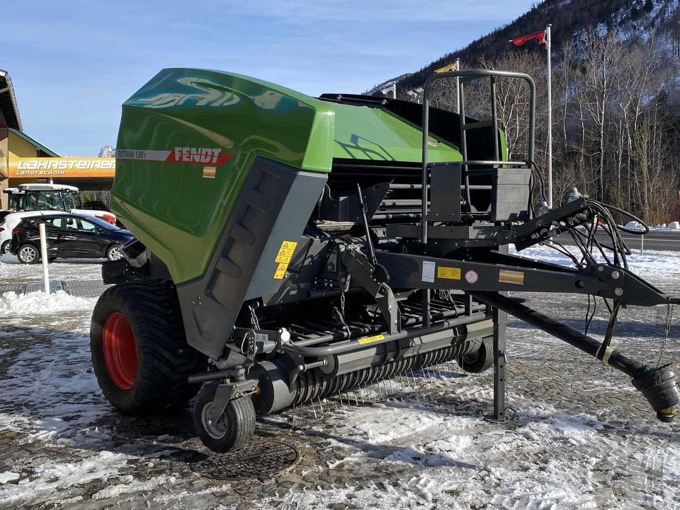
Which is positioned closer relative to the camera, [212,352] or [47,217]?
[212,352]

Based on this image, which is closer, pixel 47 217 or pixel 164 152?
pixel 164 152

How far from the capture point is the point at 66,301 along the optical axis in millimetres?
9117

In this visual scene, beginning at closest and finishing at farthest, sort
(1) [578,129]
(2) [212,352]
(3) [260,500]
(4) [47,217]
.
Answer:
(3) [260,500]
(2) [212,352]
(4) [47,217]
(1) [578,129]

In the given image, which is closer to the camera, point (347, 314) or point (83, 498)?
point (83, 498)

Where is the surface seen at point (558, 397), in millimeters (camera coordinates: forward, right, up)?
(4629, 1625, -1060)

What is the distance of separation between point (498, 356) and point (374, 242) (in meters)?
1.15

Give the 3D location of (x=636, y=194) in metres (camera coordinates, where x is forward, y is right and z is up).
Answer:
(37.09, 17.69, 3.60)

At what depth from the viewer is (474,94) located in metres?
34.3

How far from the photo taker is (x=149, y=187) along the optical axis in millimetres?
4105

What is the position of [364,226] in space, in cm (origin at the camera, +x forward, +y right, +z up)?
(383, 15, 18)

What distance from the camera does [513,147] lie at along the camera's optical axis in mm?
27078

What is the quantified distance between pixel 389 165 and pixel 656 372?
2130mm

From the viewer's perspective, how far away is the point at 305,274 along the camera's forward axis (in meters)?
3.87

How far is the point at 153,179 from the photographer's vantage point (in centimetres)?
407

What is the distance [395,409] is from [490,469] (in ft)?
3.55

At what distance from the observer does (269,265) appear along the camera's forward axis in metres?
3.52

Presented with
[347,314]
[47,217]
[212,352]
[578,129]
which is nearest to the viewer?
[212,352]

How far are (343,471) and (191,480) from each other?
823mm

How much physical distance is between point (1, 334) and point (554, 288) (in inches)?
250

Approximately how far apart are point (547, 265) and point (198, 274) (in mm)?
2127

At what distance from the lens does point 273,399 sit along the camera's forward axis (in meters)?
3.59

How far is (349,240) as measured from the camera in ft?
13.5
